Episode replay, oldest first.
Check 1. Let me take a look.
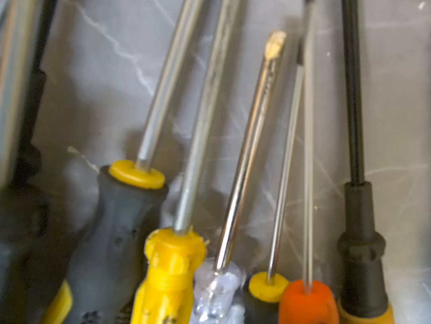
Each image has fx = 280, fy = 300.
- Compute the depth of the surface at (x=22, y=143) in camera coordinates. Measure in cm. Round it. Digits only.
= 8
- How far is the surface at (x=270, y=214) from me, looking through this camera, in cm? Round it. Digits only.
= 9
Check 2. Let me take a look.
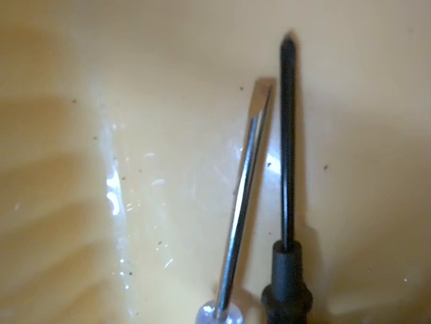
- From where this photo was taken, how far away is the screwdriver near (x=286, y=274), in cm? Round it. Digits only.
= 8
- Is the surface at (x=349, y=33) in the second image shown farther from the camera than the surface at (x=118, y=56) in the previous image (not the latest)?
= Nope
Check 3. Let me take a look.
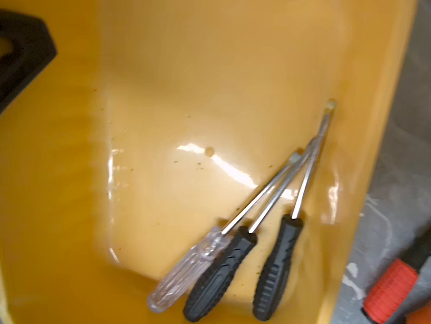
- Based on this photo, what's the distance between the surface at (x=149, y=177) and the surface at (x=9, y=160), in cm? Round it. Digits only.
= 7
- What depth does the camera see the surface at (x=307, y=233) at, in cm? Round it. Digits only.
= 17
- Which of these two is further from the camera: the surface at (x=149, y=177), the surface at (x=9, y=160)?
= surface at (x=149, y=177)
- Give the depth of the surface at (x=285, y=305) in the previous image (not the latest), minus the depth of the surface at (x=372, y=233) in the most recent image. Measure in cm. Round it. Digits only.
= -9
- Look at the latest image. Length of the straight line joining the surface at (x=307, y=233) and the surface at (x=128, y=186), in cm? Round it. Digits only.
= 12
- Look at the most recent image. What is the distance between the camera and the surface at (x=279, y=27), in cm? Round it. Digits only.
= 16
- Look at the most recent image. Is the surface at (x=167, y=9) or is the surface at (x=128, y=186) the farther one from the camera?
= surface at (x=128, y=186)
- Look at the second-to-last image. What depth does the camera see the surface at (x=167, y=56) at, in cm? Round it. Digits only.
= 8
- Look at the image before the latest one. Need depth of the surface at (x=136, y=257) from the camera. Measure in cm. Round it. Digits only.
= 11
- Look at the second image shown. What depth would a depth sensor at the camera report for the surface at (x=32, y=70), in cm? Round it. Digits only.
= 8
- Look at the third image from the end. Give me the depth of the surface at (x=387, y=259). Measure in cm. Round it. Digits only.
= 9
